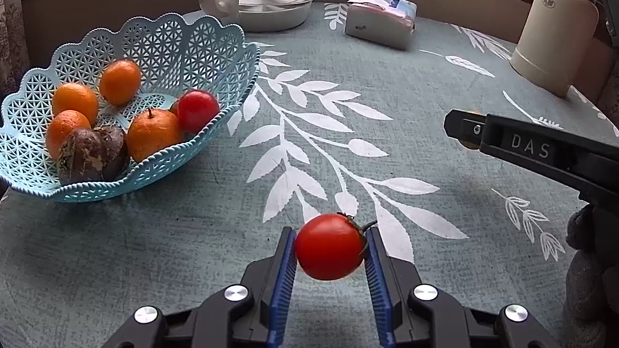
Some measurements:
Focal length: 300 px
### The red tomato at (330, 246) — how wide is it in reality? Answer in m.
About 0.026 m.

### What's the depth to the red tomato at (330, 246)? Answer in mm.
About 105 mm.

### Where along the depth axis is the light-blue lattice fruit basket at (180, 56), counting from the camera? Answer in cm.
About 24.6 cm.

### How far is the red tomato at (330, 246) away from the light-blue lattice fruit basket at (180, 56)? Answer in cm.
About 23.7 cm.

